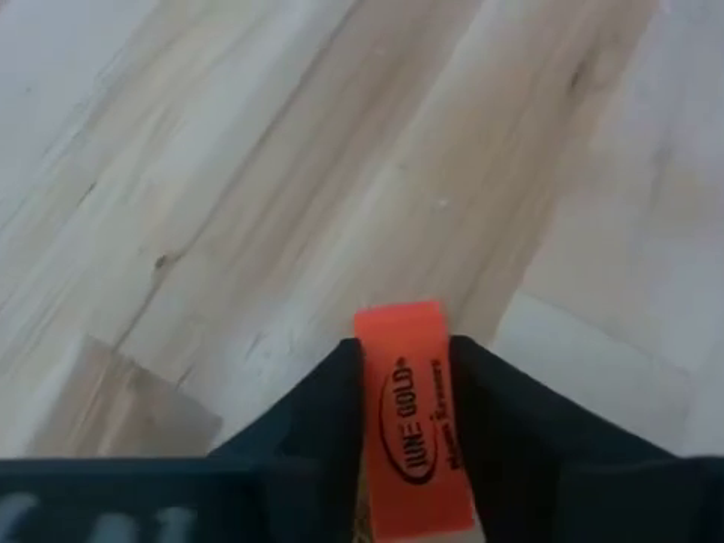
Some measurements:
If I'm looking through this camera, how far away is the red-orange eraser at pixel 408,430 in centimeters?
9.0

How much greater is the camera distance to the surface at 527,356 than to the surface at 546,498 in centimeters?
3.6

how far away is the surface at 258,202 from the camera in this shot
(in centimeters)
11.0

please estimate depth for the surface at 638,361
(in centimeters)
9.6

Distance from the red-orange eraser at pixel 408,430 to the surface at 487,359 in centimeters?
2.0

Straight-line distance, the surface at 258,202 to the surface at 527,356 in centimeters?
6.6

